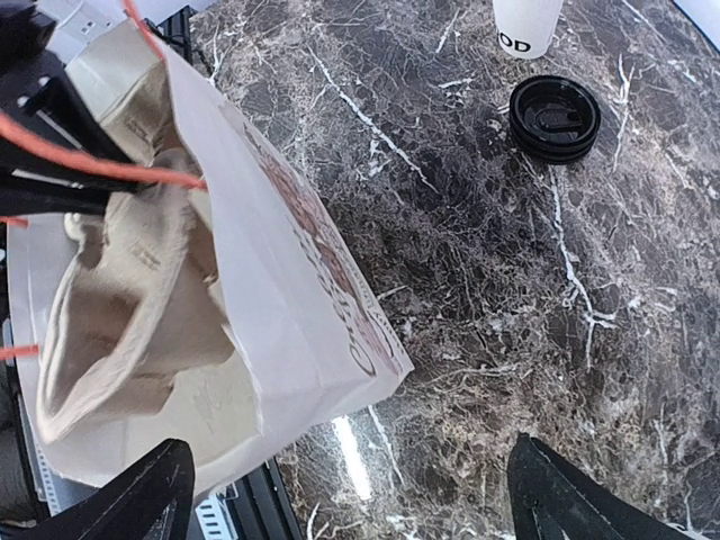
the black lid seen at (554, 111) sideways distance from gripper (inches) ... right by 7.8
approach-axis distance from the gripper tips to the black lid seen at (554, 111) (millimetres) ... 291
